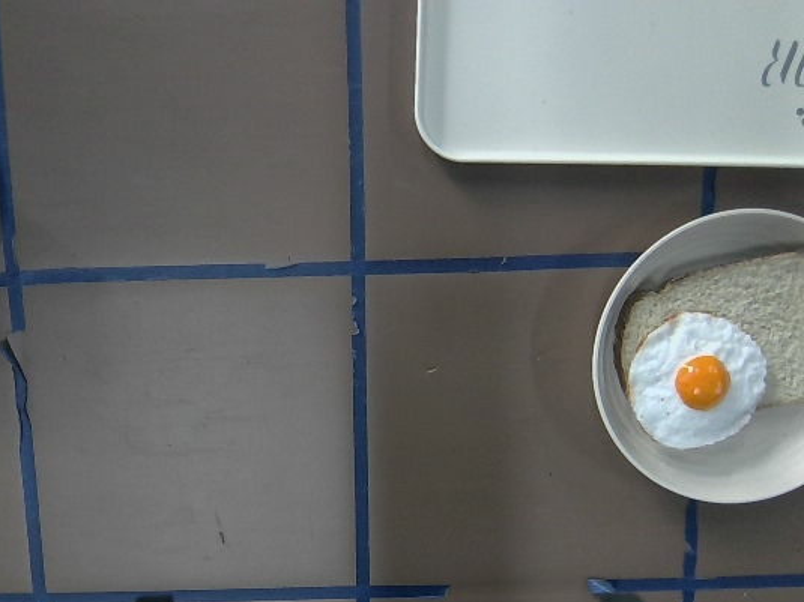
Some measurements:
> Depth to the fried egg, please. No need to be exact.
It's 458 millimeters away.
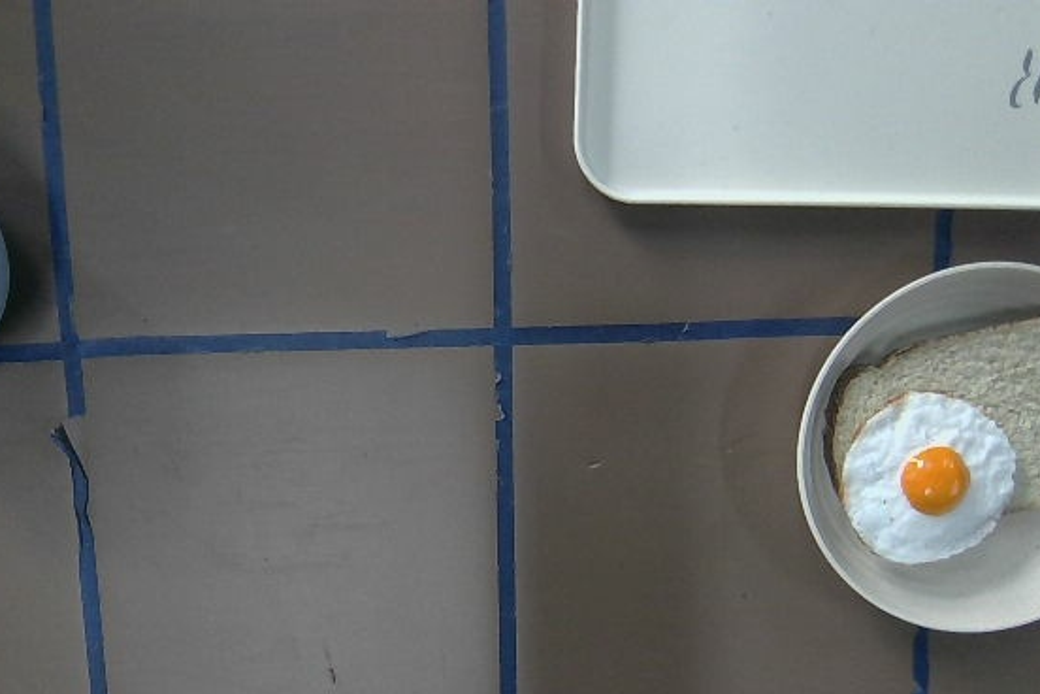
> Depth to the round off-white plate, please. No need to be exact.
It's 489 millimeters away.
